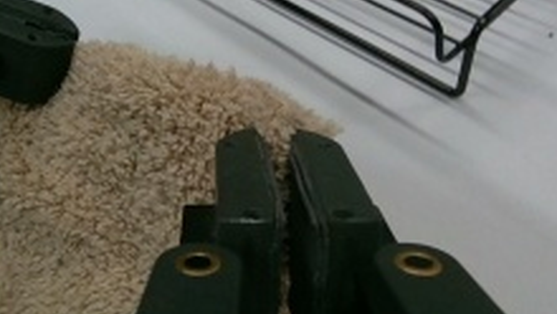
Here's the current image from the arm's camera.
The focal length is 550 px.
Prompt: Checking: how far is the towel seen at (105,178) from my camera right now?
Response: Approx. 154 millimeters.

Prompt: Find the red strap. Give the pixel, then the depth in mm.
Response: Not found.

